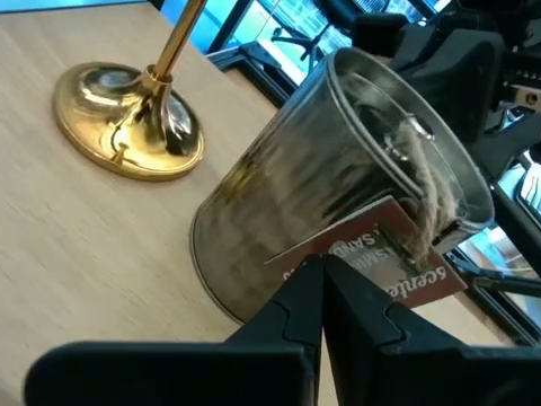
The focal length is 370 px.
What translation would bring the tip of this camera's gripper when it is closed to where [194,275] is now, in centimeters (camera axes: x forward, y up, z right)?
(3.6, -0.8, -4.4)

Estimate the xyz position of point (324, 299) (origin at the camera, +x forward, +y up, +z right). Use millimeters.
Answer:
(81, -22, 12)

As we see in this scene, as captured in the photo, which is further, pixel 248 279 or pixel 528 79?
pixel 528 79

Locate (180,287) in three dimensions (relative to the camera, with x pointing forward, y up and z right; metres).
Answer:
(0.138, -0.032, -0.034)

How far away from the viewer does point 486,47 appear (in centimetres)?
18.5

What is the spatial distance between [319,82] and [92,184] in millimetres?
94

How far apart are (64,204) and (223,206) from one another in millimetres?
55

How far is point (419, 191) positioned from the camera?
0.095 metres

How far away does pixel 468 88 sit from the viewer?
0.636ft

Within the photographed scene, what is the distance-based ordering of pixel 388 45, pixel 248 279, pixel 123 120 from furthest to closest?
pixel 388 45, pixel 123 120, pixel 248 279

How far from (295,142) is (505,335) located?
0.672 m

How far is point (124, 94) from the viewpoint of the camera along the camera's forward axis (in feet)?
0.521

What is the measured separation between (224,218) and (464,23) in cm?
19.3

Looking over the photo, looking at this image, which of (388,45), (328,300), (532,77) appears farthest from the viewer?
(388,45)

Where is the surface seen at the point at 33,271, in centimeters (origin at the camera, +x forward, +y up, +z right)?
(11.3, -2.1, -7.2)

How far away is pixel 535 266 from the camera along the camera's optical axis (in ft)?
2.723

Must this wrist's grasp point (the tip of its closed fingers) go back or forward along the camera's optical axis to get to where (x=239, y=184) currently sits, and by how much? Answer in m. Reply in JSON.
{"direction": "forward", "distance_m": 0.023}

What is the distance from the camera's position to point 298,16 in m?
2.899

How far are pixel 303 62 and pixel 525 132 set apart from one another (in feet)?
9.617

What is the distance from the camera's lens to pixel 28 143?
136mm

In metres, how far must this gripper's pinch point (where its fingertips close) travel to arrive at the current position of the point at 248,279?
0.031

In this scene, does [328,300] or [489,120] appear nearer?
[328,300]

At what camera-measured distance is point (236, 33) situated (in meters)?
2.341

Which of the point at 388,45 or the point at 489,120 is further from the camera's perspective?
the point at 388,45

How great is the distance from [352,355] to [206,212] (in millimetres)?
94

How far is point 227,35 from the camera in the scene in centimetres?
215.9

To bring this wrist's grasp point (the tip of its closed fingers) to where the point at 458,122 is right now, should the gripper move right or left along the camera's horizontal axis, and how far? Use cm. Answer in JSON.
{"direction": "right", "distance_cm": 9.3}
